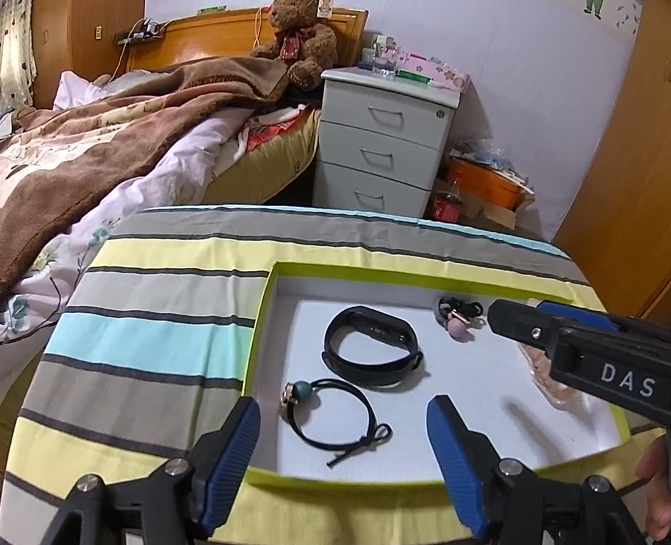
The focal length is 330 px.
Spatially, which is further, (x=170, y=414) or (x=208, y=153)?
(x=208, y=153)

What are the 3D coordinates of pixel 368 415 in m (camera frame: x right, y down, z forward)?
(0.020, 0.086, 0.184)

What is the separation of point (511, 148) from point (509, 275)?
1.129 metres

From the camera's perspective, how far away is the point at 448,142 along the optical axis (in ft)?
3.897

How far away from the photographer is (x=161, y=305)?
231 millimetres

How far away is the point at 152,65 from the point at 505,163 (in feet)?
6.222

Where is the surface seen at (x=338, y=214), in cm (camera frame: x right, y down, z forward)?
(0.3, -6.3, 35.3)

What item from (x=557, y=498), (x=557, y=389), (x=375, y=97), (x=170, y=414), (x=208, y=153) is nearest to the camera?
(x=557, y=498)

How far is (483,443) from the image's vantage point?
0.262ft

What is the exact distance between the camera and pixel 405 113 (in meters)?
0.843

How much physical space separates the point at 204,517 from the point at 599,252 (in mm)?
1170

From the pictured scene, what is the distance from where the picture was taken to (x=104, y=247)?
0.915 ft

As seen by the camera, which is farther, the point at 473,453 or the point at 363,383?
the point at 363,383

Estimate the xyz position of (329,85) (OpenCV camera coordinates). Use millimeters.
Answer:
(-19, -561, 858)

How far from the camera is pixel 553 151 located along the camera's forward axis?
107.9cm

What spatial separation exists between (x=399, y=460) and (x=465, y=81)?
1.235 meters

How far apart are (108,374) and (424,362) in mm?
226

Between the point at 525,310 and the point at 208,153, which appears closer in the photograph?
the point at 525,310

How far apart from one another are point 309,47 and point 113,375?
3.570 feet

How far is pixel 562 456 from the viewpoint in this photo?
0.549 feet

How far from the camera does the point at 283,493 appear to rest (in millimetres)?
144

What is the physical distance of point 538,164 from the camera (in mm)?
1142

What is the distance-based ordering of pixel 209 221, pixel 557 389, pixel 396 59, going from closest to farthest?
pixel 557 389 < pixel 209 221 < pixel 396 59
